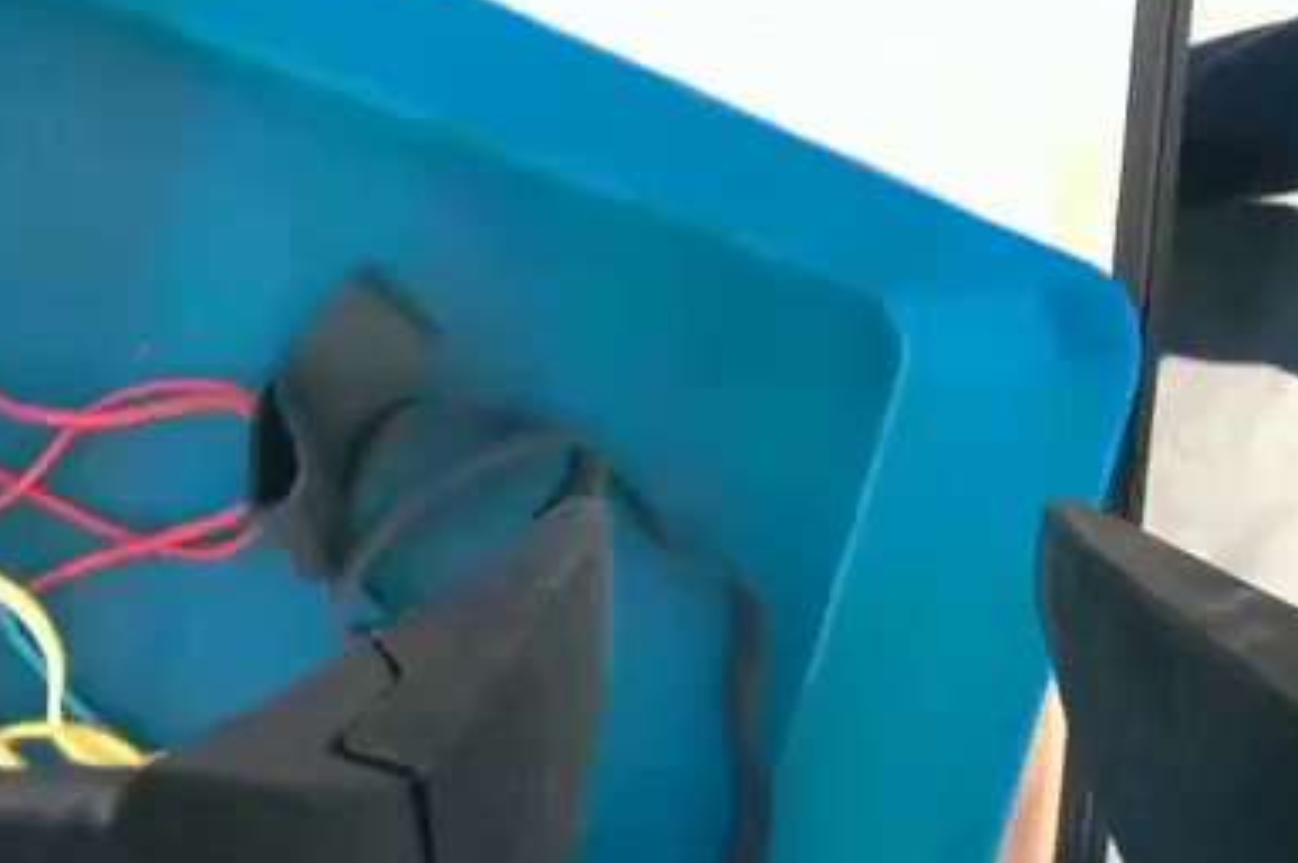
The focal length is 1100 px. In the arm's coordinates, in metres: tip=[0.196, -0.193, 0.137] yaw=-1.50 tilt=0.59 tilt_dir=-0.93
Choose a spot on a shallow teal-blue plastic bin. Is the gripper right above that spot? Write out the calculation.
Shallow teal-blue plastic bin: at (59, 106)
Spot straight below the gripper: (470, 428)
Error right in the image ≈ -0.071 m
Error up in the image ≈ 0.059 m
Image right, in the arm's axes = (cos(yaw), sin(yaw)) = (cos(-1.50), sin(-1.50)) = (0.071, -0.997)
Image up, in the arm's axes = (-sin(yaw), cos(yaw)) = (0.997, 0.071)
Move = error right · image right + error up · image up = -0.071 · (0.071, -0.997) + 0.059 · (0.997, 0.071) = (0.054, 0.075) m
Target = tip + move = (0.196, -0.193) + (0.054, 0.075) = (0.250, -0.118) m
Length of the move = √(0.054² + 0.075²) = 0.092 m
Lined up (within 0.02 m)? 0.092 ≥ 0.02, so no
